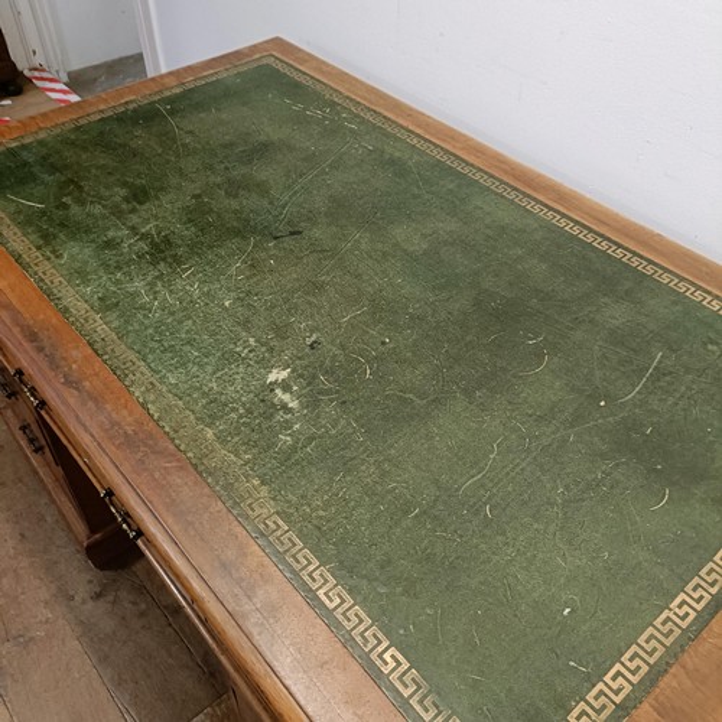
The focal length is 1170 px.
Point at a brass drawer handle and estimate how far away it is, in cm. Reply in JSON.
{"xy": [122, 514], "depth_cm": 175.6}
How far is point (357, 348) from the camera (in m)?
1.787
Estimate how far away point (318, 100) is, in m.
2.207
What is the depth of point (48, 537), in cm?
237.6
